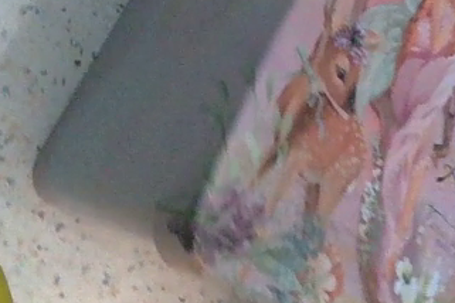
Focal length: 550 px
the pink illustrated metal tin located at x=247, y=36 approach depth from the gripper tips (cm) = 7.1
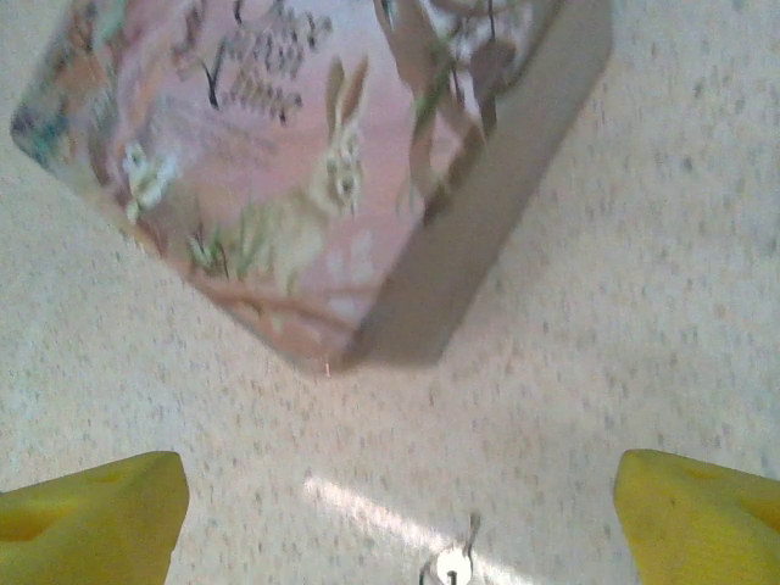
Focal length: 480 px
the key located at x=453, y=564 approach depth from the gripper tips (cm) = 6.2
